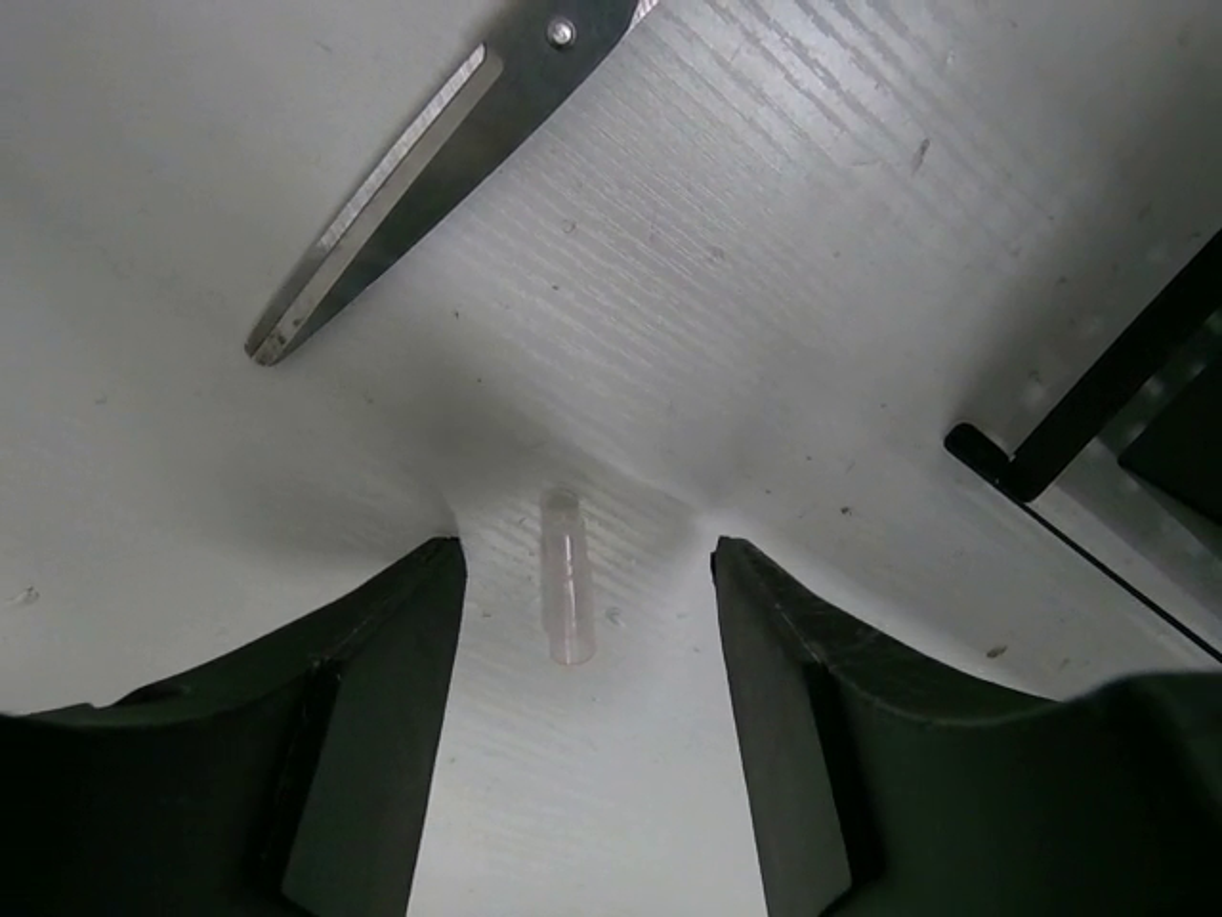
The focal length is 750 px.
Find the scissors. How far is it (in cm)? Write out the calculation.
Location: (545, 46)
Edges: (406, 131), (469, 194)
Size in the image = sqrt((469 - 406)^2 + (194 - 131)^2) = 89 px
True size ≈ 1.3 cm
Depth = focal length * true size / size in the image = 750 * 1.3 / 89 = 11.0 cm
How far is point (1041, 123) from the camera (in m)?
0.13
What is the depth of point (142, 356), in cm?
12.1
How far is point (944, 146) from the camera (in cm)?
13.1
